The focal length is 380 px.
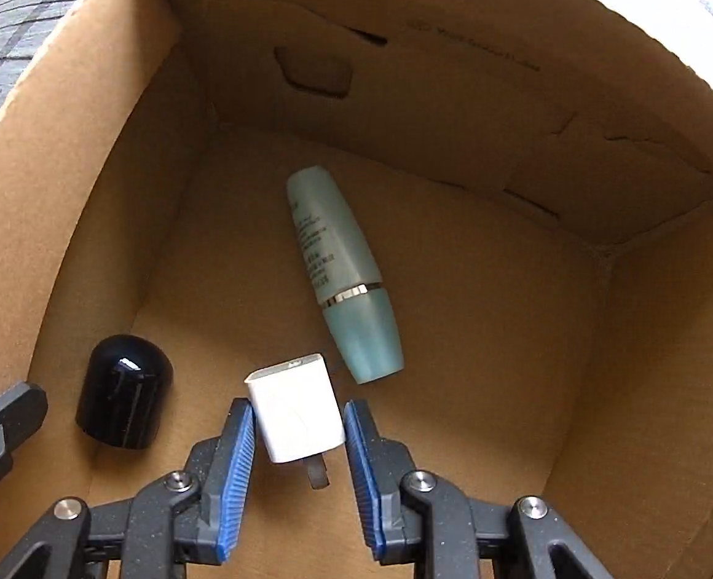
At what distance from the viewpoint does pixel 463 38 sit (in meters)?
0.087

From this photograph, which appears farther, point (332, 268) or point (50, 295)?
point (332, 268)

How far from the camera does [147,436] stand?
127 mm

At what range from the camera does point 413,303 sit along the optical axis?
0.155 meters

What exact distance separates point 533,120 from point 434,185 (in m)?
0.060

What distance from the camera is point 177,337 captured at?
151mm

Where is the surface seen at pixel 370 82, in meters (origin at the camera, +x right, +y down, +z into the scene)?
(0.007, -0.073, 0.120)

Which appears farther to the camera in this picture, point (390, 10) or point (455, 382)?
point (455, 382)

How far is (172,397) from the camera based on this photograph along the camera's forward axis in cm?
14.7

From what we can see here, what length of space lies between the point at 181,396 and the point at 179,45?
0.476 feet

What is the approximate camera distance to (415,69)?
0.107 metres

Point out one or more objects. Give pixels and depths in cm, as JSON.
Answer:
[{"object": "white USB wall charger", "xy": [295, 415], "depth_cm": 10.6}, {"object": "open cardboard box", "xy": [19, 144], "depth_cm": 6.2}]

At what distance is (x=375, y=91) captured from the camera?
0.123 metres

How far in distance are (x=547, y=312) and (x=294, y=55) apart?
146 mm

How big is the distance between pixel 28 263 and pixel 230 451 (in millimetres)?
77

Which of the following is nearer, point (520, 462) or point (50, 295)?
point (50, 295)

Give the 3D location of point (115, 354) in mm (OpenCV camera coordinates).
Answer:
(-90, 24, 121)

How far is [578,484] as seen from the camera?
123mm
